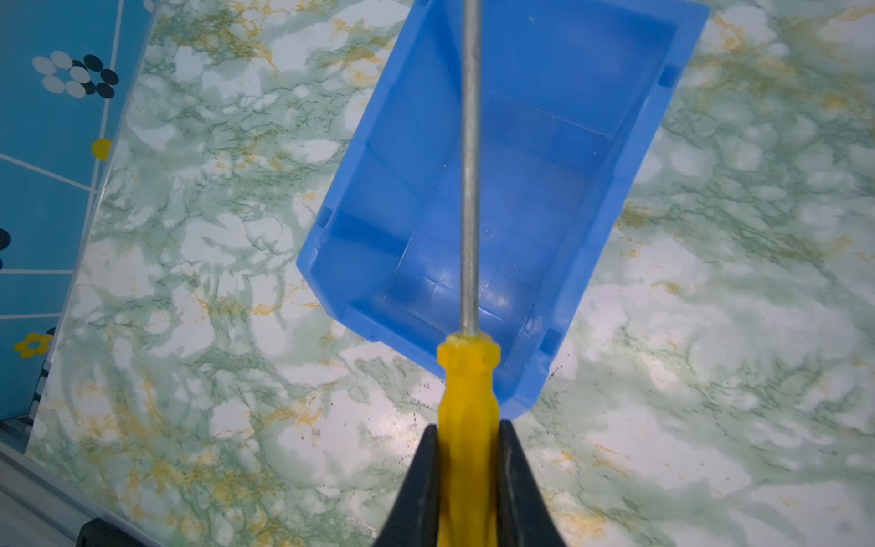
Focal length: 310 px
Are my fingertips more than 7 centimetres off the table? yes
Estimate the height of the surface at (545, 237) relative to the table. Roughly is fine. Measured up from the table, the surface at (545, 237) is at 0 centimetres.
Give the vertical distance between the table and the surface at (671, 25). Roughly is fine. Measured up from the table, the surface at (671, 25) is at 11 centimetres.
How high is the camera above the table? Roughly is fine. The lens's height over the table is 27 centimetres.
